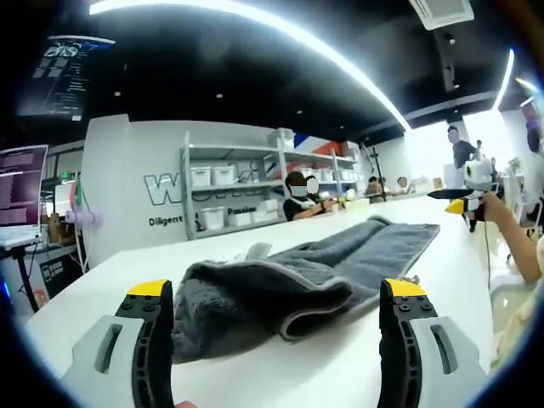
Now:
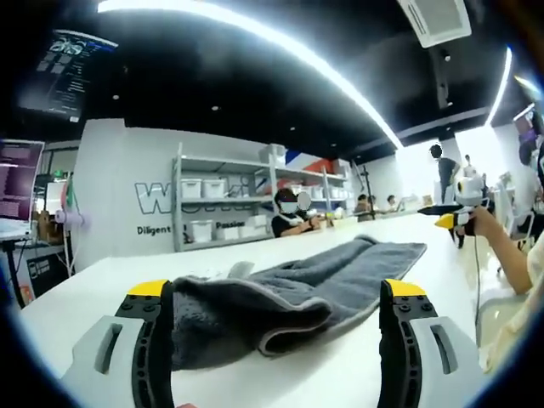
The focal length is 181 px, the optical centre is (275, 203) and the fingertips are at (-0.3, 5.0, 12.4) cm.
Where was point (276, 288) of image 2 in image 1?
[296, 268]
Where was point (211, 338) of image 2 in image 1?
[230, 324]
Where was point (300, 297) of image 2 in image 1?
[321, 277]
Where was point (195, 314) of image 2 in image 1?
[213, 300]
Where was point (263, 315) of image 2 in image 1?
[284, 297]
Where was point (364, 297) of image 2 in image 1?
[382, 277]
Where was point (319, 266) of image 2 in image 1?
[334, 247]
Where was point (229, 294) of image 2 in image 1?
[249, 277]
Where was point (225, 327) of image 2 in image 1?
[245, 312]
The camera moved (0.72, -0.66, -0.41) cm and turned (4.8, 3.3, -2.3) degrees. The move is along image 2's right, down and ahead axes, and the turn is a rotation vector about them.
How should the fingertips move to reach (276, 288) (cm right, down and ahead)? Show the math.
Same point in image 1: (296, 268)
Lens distortion: small
Without the rotation = (296, 268) rotated by (-4.8, -3.3, 2.3) degrees = (283, 286)
Shift in x = 283 − 276 = 7 px, too small to triangulate
Estimated depth ≈ 15.0 cm
Right of the camera ≈ 0.1 cm
Down from the camera ≈ 7.6 cm
Offset = (right, down, depth) − fingertips = (0.1, 7.6, 15.0) − (-0.3, 5.0, 12.4) = (0.4, 2.6, 2.6) cm
Would the fingertips close on that exact spot? no
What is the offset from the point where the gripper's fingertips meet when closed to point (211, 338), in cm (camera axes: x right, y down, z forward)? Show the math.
Same point in image 1: (230, 324)
Lens distortion: too large to triangulate
Estimated depth ≈ 13.3 cm
Right of the camera ≈ -6.3 cm
Down from the camera ≈ 13.3 cm
Offset = (right, down, depth) − fingertips = (-6.3, 13.3, 13.3) − (-0.3, 5.0, 12.4) = (-6.0, 8.3, 0.9) cm
Would the fingertips close on that exact spot? no
